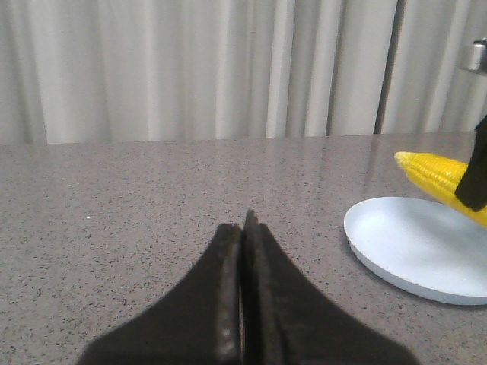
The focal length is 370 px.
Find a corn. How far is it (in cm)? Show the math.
Pixel: (437, 174)
Edges: (436, 198), (457, 161)
Size in pixels = sqrt((457 - 436)^2 + (198 - 161)^2) = 43 px
Actual size ≈ 4.7 cm
Depth = focal length * actual size / size in pixels = 370 * 4.7 / 43 = 40.4 cm
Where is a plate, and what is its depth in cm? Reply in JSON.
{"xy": [418, 243], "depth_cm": 43.0}
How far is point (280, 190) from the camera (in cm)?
55.1
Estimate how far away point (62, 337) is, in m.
0.298
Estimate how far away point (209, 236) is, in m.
0.435
